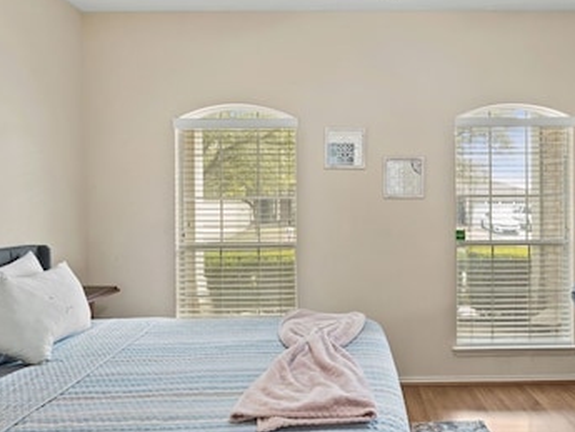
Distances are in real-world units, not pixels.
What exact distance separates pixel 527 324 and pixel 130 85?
364cm

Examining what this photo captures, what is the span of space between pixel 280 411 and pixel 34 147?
8.75ft

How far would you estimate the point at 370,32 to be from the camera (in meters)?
3.67

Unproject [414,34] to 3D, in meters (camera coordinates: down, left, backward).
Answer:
(-1.42, -1.00, -3.62)

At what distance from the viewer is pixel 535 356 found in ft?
11.6

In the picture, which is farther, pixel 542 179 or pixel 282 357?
pixel 542 179

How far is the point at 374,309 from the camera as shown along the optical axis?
3.71 meters

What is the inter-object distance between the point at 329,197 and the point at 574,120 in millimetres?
2013

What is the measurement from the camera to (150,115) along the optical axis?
395 cm

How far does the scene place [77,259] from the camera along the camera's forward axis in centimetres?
395

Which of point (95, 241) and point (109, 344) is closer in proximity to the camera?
point (109, 344)

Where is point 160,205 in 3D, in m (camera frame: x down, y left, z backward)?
(-0.08, 0.95, -3.96)

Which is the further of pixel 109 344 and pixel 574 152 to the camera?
pixel 574 152

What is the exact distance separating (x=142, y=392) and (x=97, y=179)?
2401mm

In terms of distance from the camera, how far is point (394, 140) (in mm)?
3660

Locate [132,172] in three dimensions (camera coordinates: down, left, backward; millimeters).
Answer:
(-340, 1173, -3993)

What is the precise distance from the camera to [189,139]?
3932 mm

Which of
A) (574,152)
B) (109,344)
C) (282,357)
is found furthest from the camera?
(574,152)

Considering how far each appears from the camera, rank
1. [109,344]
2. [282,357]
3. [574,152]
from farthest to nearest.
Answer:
[574,152] > [109,344] > [282,357]

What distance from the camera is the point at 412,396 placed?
3.46 m

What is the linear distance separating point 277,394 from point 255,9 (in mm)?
2951

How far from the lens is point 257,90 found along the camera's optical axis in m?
3.81

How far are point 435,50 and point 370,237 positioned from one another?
1548 millimetres
